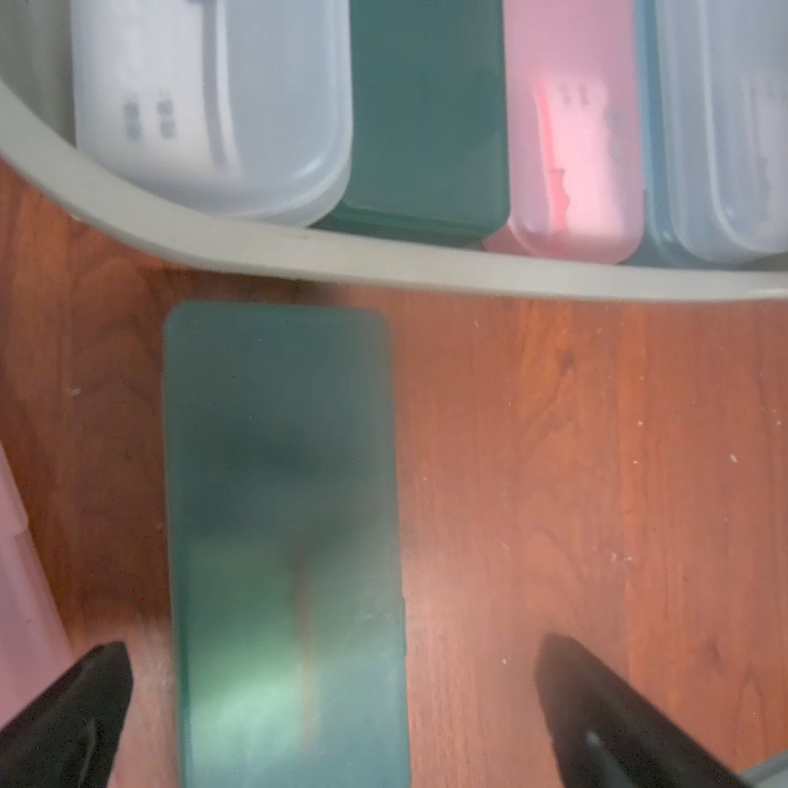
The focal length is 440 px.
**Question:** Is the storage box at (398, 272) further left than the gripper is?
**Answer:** no

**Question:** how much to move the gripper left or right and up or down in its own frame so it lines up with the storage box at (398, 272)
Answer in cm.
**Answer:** right 1.3 cm / up 6.8 cm

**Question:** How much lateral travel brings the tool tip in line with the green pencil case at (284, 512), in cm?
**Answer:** left 1.6 cm

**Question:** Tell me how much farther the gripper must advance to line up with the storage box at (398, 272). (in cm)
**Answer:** ~3.8 cm

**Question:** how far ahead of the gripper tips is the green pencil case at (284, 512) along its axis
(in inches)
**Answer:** ~1.6 in

